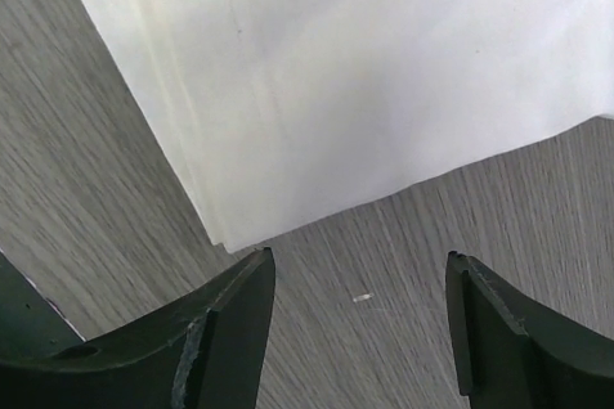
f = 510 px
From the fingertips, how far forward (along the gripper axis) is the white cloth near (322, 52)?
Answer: 50 millimetres.
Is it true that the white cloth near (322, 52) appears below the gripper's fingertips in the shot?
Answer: No.
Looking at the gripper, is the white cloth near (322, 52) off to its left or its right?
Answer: Left.
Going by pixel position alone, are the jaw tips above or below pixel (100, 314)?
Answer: Above.
